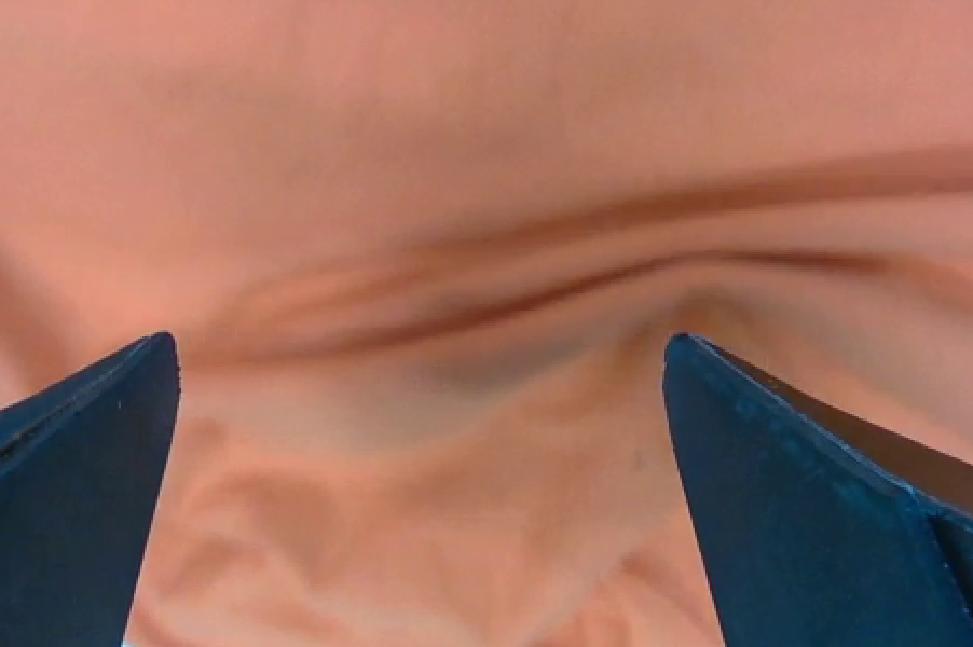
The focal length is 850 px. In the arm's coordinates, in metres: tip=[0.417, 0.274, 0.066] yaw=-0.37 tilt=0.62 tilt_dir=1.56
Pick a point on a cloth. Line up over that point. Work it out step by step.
Cloth: pixel (426, 70)
Going straight down, the gripper lands at: (473, 273)
Gap right in the picture ≈ -0.010 m
Gap up in the picture ≈ 0.045 m
Picture right, in the arm's axes = (cos(yaw), sin(yaw)) = (cos(-0.37), sin(-0.37)) = (0.932, -0.362)
Picture up, in the arm's axes = (-sin(yaw), cos(yaw)) = (0.362, 0.932)
Move = gap right * picture right + gap up * picture up = -0.010 * (0.932, -0.362) + 0.045 * (0.362, 0.932) = (0.007, 0.046) m
Target = tip + move = (0.417, 0.274) + (0.007, 0.046) = (0.424, 0.320) m
Distance to move = sqrt(0.007^2 + 0.046^2) = 0.047 m
Lined up to begin with (within 0.02 m)? 0.047 >= 0.02, so no
